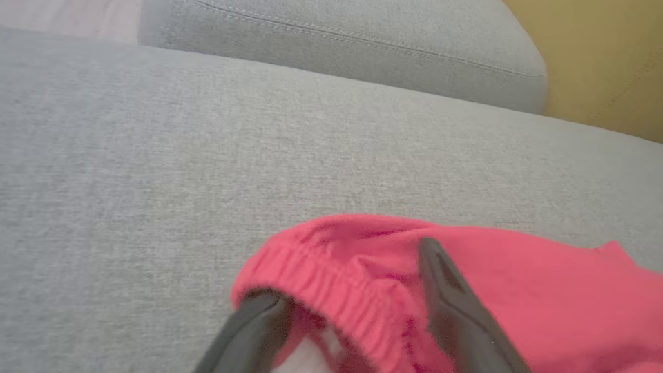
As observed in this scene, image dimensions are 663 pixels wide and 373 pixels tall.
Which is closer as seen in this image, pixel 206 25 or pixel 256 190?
pixel 256 190

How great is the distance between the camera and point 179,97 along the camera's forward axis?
19.9 centimetres

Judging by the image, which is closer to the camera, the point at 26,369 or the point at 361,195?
the point at 26,369

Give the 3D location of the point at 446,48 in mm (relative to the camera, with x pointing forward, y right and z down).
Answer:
(433, 146, -174)

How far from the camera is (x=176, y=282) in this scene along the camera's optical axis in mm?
128

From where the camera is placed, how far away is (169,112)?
0.188m

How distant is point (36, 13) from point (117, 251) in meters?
0.971

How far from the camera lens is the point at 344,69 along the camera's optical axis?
0.403 m

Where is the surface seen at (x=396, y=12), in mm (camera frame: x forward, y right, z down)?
(420, 79, -209)

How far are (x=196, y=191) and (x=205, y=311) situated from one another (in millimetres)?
57

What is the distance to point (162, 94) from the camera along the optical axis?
197 mm

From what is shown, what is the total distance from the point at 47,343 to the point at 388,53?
15.79 inches

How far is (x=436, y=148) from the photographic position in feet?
0.741

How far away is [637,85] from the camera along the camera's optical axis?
45.8 centimetres

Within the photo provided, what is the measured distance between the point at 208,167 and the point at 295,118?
0.065 m

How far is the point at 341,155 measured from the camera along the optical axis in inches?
7.72

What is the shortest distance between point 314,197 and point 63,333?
10.9cm

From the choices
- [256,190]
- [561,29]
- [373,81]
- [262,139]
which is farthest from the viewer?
[561,29]

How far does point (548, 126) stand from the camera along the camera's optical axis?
305 mm

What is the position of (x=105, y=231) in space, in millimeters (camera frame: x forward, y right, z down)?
(135, -88, 18)

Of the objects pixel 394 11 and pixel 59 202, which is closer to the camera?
pixel 59 202

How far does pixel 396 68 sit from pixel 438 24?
0.284 feet

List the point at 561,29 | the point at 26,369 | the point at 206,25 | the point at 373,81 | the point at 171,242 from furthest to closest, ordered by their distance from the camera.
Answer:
1. the point at 561,29
2. the point at 373,81
3. the point at 206,25
4. the point at 171,242
5. the point at 26,369
